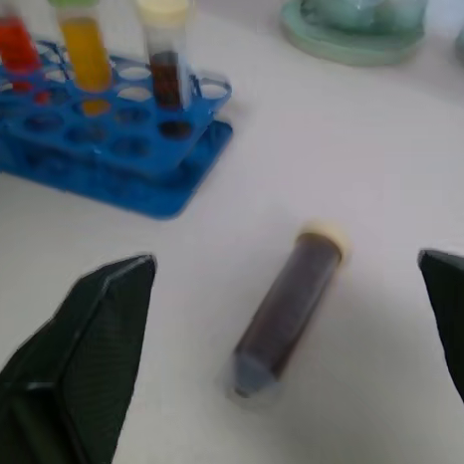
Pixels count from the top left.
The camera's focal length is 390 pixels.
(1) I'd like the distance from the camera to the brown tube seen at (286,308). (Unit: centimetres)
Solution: 20.2 cm from the camera.
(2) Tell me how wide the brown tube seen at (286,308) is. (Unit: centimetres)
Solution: Around 2.6 cm across.
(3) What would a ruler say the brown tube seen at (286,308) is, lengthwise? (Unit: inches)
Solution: Roughly 4.1 in at its longest.
